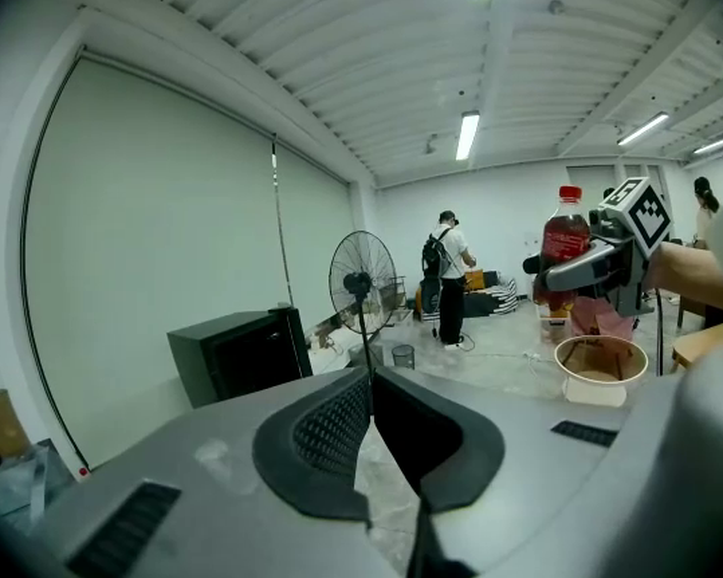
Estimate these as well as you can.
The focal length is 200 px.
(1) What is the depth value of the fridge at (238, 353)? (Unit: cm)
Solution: 63
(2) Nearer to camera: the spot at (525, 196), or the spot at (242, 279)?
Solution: spot at (242, 279)
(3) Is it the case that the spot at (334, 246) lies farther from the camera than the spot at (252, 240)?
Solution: Yes
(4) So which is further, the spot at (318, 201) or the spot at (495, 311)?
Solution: spot at (495, 311)
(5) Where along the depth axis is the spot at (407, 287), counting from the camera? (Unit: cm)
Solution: 379
